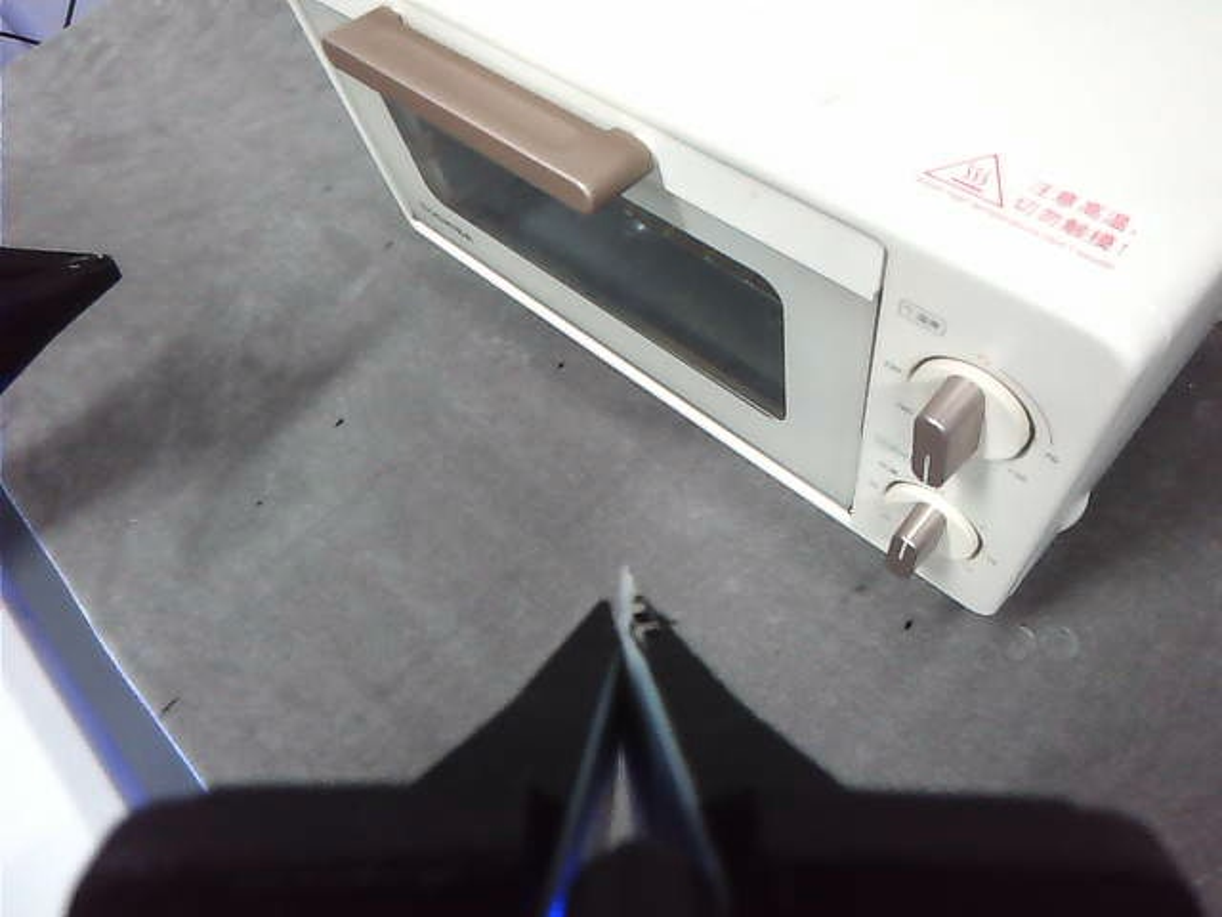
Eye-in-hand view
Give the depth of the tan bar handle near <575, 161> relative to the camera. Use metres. Seen from the camera, the tan bar handle near <575, 161> lies at a depth of 0.258m.
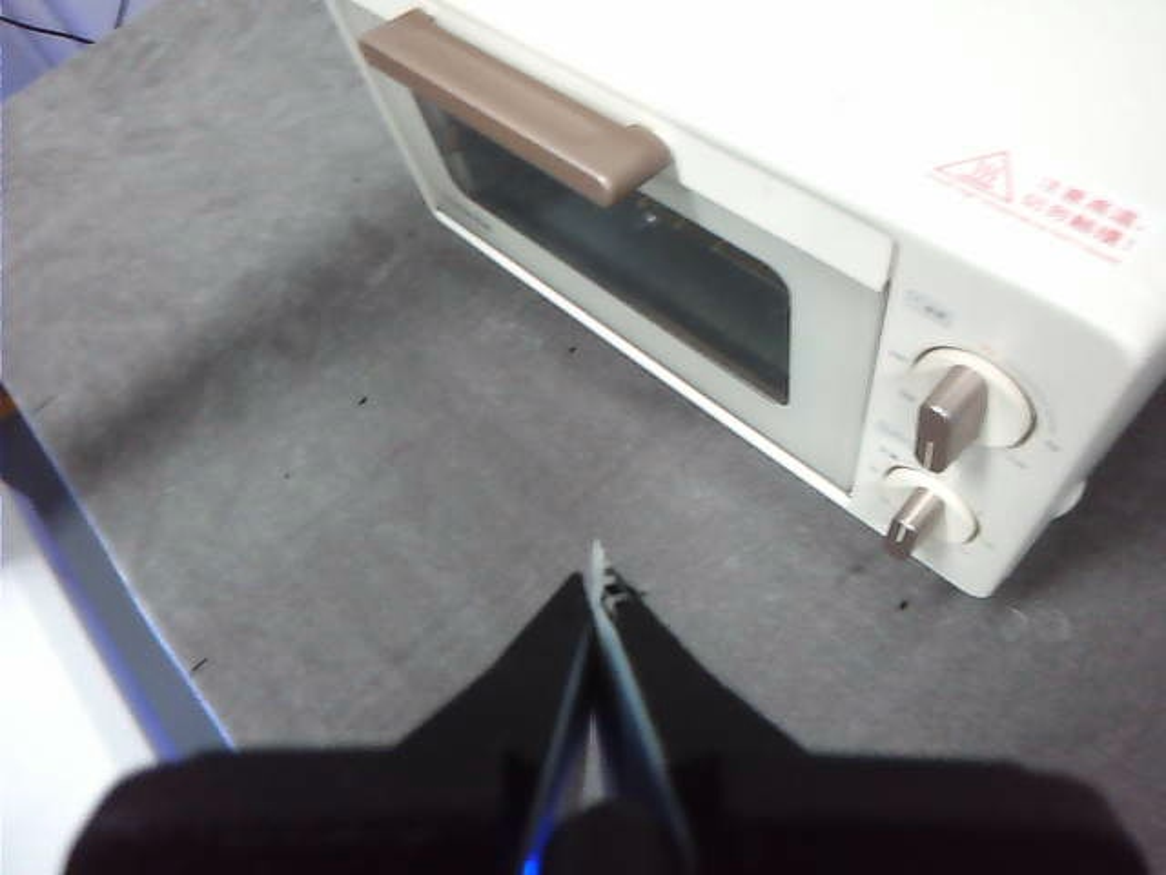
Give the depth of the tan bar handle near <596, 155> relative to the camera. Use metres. Seen from the camera, the tan bar handle near <596, 155> lies at a depth of 0.258m.
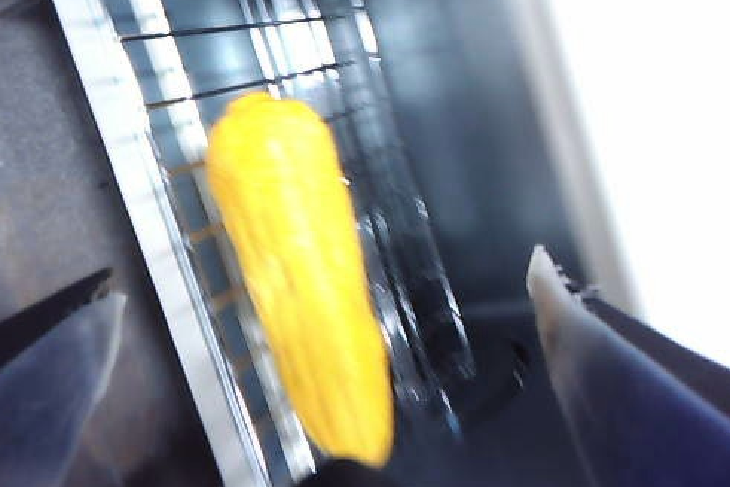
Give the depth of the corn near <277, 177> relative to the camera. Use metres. Seen from the camera, the corn near <277, 177> lies at a depth of 0.213m.
